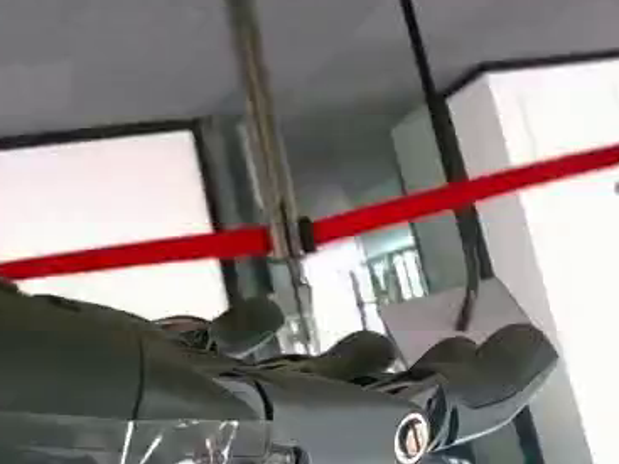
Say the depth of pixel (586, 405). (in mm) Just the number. 3383
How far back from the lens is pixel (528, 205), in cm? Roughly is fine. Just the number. 344
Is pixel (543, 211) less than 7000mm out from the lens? Yes
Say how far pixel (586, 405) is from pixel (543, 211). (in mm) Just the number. 926
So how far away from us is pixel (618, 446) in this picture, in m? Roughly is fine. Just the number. 3.41
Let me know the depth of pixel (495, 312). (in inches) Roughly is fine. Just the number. 60
